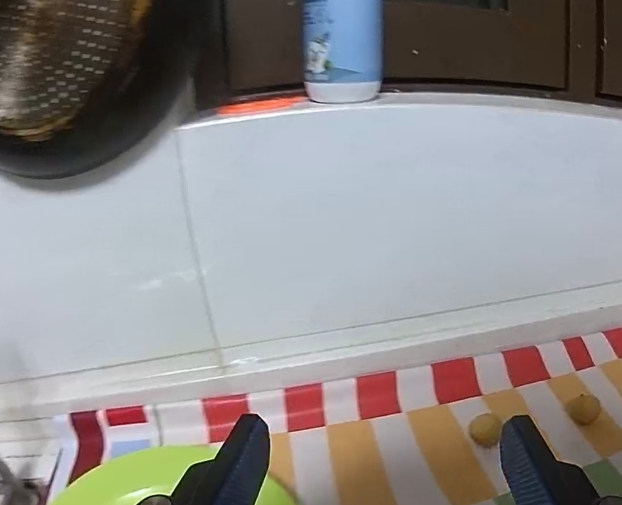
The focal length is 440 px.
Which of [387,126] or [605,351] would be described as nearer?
[387,126]

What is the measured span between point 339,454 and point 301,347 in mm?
99

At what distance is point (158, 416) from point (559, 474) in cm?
35.0

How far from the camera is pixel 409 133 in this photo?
1.040 feet

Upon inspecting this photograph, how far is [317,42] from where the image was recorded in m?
0.298

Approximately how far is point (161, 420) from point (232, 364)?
3.28 inches

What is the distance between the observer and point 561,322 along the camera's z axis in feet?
1.265

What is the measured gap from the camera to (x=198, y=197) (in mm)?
315

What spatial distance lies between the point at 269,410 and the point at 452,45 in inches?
14.47

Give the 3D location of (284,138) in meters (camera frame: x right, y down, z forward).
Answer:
(-0.020, -0.082, 0.308)

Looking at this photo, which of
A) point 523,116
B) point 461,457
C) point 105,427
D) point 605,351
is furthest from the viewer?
point 605,351

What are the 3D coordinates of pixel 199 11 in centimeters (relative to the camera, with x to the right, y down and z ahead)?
(-7.9, -16.1, 25.3)

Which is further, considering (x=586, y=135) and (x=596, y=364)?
(x=596, y=364)

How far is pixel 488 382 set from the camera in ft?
1.197

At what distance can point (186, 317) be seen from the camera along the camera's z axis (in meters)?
0.350

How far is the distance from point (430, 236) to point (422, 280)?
41mm

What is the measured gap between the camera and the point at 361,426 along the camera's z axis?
0.340 meters

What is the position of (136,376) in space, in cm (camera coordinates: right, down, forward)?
(-16.0, 10.5, 35.9)

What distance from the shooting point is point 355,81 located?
1.007ft

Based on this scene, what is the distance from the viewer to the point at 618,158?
1.121 feet

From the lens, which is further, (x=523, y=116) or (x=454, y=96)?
(x=454, y=96)

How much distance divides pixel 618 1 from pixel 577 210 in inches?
10.49

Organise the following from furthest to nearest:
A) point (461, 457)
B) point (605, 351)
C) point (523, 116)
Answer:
point (605, 351) → point (523, 116) → point (461, 457)
